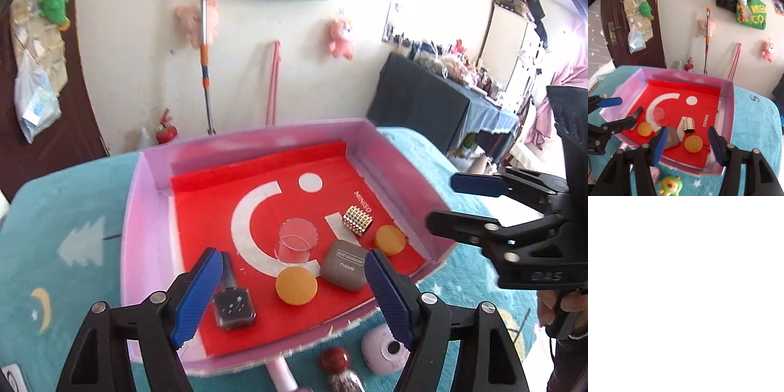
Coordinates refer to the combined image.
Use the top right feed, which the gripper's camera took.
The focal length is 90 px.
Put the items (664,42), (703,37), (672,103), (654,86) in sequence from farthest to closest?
1. (664,42)
2. (703,37)
3. (654,86)
4. (672,103)

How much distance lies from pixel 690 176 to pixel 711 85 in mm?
234

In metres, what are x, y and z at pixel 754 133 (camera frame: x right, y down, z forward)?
(0.182, 0.091, 0.183)

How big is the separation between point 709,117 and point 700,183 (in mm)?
164

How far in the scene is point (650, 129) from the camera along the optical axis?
0.195m

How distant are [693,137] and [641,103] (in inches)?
7.60

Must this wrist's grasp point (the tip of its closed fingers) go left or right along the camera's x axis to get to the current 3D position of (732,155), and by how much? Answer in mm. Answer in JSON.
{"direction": "right", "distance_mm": 34}

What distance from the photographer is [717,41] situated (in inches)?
35.61

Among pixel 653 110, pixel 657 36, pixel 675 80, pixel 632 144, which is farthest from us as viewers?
pixel 657 36

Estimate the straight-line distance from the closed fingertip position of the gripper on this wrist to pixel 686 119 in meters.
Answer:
0.076

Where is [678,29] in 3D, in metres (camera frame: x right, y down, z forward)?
(-0.096, -0.896, 0.966)

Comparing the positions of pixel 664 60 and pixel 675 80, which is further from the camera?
pixel 664 60

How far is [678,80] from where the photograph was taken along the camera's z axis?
0.933 ft

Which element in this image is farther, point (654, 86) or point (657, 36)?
point (657, 36)

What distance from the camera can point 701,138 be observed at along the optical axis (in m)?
0.193

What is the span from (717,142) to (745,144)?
163 millimetres

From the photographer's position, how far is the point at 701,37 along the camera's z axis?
94.8 cm

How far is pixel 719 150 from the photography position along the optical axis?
0.224 ft

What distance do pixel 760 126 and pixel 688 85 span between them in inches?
9.88

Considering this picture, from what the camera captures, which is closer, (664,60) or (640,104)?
(640,104)

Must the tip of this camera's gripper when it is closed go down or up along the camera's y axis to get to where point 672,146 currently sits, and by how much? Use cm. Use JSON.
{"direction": "down", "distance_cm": 5.7}

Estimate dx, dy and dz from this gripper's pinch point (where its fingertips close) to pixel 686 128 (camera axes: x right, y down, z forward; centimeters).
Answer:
(-0.3, 1.8, 6.2)

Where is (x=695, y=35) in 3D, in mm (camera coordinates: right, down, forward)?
(114, -781, 956)

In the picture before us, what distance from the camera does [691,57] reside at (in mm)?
1219

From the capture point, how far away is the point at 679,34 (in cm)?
101.5

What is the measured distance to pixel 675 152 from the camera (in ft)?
0.564

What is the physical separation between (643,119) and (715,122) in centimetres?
19.2
